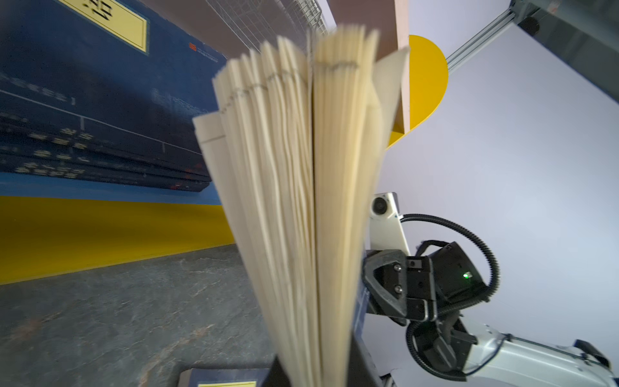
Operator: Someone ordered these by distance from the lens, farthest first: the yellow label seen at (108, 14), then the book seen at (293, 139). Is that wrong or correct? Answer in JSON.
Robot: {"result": "correct"}
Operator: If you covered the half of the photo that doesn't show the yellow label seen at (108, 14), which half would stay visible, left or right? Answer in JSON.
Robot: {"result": "left"}
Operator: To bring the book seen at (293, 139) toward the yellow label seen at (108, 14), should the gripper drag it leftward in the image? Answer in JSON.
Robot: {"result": "yes"}
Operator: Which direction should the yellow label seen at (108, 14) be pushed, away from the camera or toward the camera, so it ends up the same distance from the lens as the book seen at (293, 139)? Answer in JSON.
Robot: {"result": "toward the camera"}
